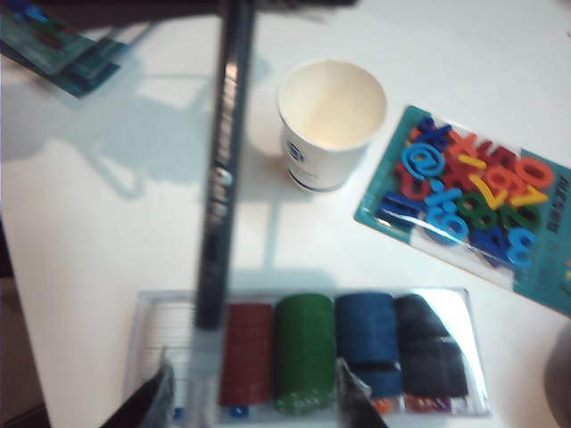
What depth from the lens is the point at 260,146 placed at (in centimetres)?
34.6

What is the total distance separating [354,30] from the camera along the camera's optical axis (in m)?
0.408

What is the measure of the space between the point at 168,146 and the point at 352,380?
294mm

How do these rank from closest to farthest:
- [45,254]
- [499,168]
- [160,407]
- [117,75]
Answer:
1. [160,407]
2. [45,254]
3. [499,168]
4. [117,75]

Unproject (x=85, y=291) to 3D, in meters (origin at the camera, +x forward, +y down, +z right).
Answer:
(0.289, 0.056, -0.146)

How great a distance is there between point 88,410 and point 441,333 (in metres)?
0.225

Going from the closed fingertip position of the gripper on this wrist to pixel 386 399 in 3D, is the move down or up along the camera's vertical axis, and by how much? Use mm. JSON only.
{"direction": "down", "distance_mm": 70}

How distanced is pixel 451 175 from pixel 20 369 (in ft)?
3.605

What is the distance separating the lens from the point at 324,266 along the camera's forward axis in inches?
11.95

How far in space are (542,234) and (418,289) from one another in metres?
0.111

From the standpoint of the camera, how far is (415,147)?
1.105 ft

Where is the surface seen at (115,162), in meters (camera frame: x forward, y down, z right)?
(0.334, -0.041, -0.144)

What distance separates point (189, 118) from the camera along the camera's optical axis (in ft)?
1.166

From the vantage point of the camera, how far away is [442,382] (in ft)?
0.768

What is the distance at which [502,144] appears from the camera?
1.153ft

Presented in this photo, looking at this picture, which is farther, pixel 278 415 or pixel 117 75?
pixel 117 75

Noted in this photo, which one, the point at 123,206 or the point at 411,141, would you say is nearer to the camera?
the point at 123,206

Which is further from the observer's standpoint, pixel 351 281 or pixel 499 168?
pixel 499 168

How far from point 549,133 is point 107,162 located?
0.382m

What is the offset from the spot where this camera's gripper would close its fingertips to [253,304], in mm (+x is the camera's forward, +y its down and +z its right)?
(156, 20, -14)

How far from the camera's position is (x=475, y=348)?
25.0 centimetres

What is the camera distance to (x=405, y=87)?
37.9 centimetres

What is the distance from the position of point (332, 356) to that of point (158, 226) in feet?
0.531

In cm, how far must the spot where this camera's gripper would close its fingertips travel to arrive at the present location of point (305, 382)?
15.1

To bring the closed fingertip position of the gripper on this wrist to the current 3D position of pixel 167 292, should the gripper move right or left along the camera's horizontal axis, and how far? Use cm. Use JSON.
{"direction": "left", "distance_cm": 7.6}

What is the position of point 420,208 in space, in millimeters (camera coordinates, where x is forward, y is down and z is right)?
(313, -4, 100)

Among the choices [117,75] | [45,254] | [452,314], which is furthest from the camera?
[117,75]
